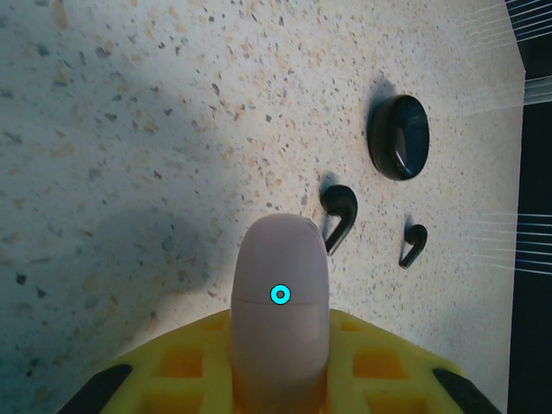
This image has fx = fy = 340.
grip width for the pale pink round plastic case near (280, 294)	0.8 inches
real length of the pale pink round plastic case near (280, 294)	1.4 inches
